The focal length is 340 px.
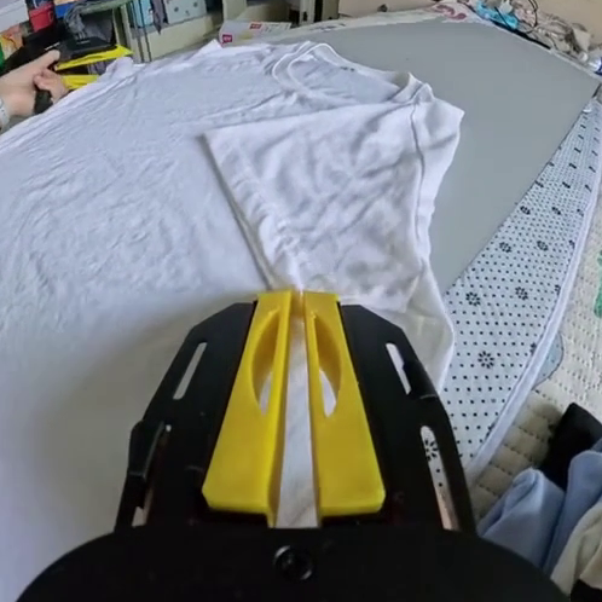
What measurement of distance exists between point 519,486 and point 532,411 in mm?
72

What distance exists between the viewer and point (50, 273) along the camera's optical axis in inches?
8.92

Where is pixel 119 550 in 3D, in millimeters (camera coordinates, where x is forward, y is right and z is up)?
(43, -31, -42)

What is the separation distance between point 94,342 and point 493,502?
0.269 metres

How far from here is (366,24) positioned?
0.661m

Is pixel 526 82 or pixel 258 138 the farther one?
pixel 526 82

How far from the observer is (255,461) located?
66mm

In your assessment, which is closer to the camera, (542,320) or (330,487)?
(330,487)

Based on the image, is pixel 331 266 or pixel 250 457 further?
pixel 331 266

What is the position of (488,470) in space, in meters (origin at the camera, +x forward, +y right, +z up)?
(0.175, 0.114, -0.103)

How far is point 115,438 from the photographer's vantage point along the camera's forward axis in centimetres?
16.9

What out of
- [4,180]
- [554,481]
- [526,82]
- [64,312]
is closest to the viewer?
[554,481]

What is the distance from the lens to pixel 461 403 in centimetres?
19.6

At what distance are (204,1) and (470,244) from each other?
263.1 centimetres

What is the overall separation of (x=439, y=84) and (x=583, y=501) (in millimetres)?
556

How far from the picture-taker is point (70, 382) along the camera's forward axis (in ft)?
0.606

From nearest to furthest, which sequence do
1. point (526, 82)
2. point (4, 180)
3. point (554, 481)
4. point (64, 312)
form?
point (554, 481) < point (64, 312) < point (4, 180) < point (526, 82)

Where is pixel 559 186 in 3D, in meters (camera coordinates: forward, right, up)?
(0.328, 0.309, 0.137)

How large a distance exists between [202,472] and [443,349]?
6.93 inches

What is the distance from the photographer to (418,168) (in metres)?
0.294

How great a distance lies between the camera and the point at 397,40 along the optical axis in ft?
1.921

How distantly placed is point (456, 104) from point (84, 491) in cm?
57.4

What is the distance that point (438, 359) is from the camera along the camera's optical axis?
0.198m
